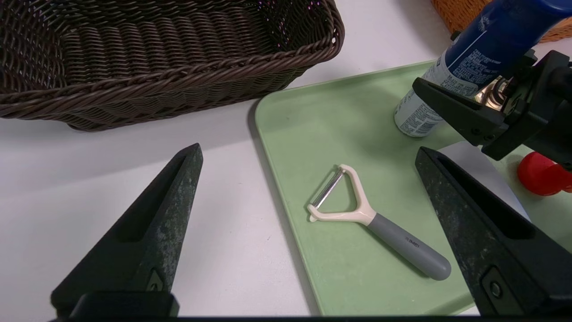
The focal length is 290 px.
Between pixel <15, 190> and pixel <471, 156>, the one more in the foreground is pixel <15, 190>.
The estimated depth of pixel <203, 279> from the camera is 0.254 metres.
From the lens, pixel <283, 91> is about 0.326 metres away.
